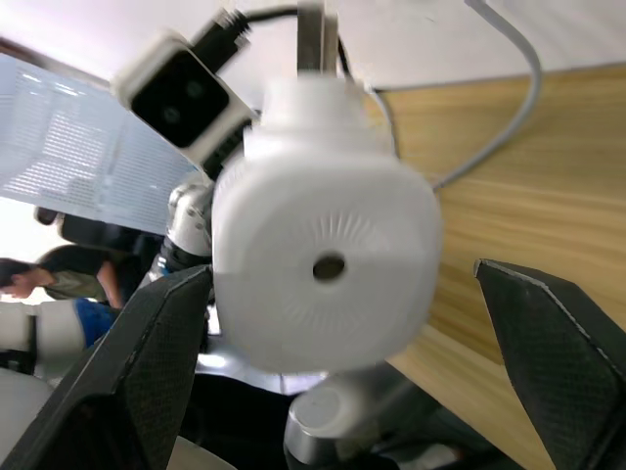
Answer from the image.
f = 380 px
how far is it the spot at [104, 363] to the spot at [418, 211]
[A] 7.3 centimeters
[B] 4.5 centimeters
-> A
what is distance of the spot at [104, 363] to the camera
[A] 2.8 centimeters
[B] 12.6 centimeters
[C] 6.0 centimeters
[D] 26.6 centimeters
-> C
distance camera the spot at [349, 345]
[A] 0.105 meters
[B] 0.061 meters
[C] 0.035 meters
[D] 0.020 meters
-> A
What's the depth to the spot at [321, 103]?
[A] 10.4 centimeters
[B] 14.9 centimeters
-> A
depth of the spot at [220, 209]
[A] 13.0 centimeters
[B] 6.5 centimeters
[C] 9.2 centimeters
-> C
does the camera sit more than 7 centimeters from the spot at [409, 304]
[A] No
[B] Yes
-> B
